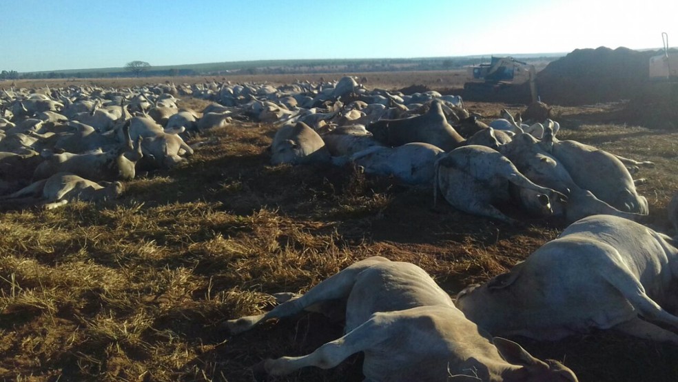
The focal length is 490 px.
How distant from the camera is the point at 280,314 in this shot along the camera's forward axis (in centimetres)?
388

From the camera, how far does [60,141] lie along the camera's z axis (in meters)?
11.3

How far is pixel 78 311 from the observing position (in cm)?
426

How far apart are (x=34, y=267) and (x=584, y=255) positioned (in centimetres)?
510

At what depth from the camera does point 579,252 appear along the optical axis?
3.72 m

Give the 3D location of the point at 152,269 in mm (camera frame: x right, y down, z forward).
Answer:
(-1921, 813, 5020)

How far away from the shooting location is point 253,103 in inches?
830

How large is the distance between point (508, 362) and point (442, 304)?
707 millimetres

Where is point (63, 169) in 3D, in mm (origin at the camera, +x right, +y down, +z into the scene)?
(-4984, -392, 8797)

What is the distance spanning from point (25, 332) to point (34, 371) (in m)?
0.60

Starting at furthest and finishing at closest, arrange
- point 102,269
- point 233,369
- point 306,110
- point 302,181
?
point 306,110 > point 302,181 > point 102,269 > point 233,369

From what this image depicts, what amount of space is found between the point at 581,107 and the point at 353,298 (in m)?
21.5

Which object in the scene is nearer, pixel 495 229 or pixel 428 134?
pixel 495 229

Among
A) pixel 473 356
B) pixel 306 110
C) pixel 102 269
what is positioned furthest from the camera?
pixel 306 110

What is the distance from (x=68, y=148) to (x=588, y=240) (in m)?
11.0

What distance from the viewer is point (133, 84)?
2395 inches

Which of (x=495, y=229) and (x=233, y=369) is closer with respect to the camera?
(x=233, y=369)

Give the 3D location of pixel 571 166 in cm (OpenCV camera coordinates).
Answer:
(327, -34, 686)

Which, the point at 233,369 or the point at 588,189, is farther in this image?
the point at 588,189

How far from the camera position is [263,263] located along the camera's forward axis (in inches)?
199

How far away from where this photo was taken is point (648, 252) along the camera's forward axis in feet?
13.4

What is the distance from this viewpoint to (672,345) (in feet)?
11.8

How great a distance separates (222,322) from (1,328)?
5.89 ft
